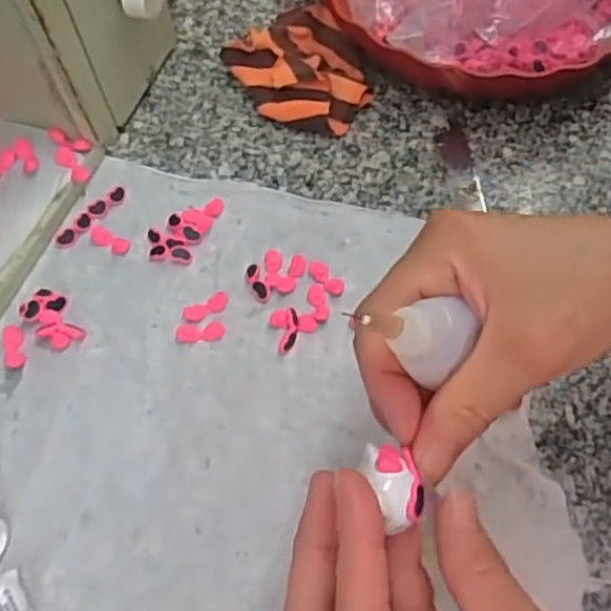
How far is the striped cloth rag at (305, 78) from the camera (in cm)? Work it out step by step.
Edges: (262, 27), (340, 137)
Real span: about 8.9 cm
Apparent span = sqrt((340 - 262)^2 + (137 - 27)^2) = 135 px
Focal length: about 730 px
Distance from the camera = focal length * real span / apparent span = 730 * 8.9 / 135 = 48.1 cm
